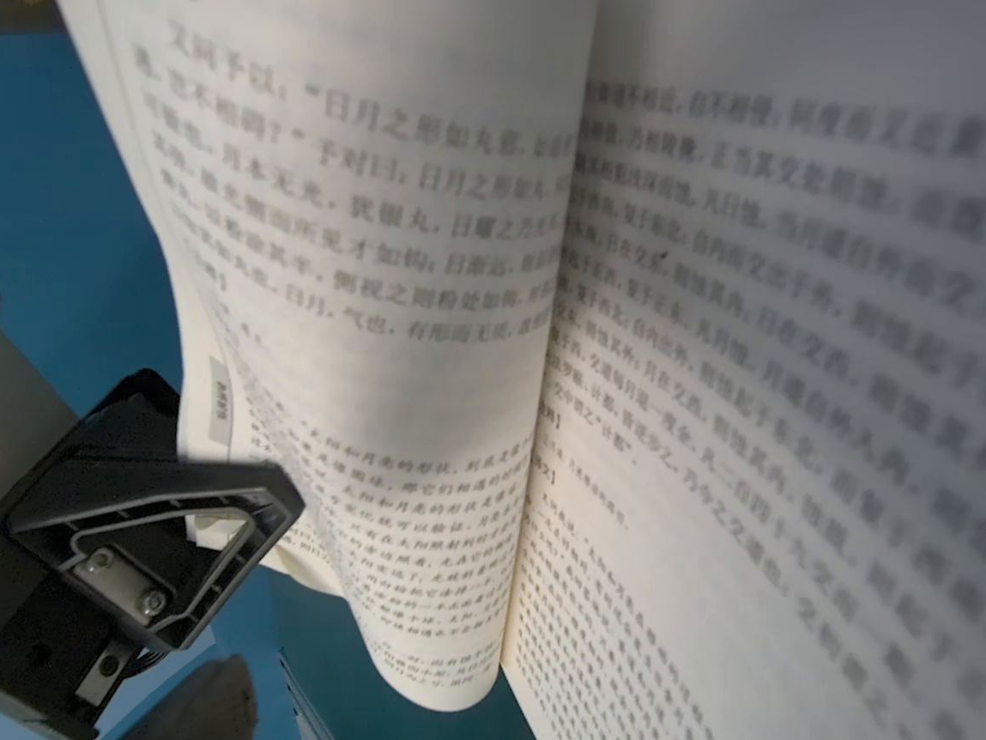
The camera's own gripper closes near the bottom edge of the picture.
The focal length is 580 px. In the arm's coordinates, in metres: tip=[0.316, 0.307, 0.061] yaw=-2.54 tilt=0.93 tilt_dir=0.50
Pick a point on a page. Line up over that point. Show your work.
Page: at (334, 45)
Where the gripper would land: (689, 594)
Error right in the image ≈ -0.026 m
Error up in the image ≈ 0.092 m
Image right, in the arm's axes = (cos(yaw), sin(yaw)) = (cos(-2.54), sin(-2.54)) = (-0.824, -0.566)
Image up, in the arm's axes = (-sin(yaw), cos(yaw)) = (0.566, -0.824)
Move = error right × image right + error up × image up = -0.026 × (-0.824, -0.566) + 0.092 × (0.566, -0.824) = (0.073, -0.061) m
Target = tip + move = (0.316, 0.307) + (0.073, -0.061) = (0.389, 0.246) m
Length of the move = √(0.073² + (-0.061)²) = 0.095 m
Lined up to begin with (within 0.02 m)? 0.095 ≥ 0.02, so no
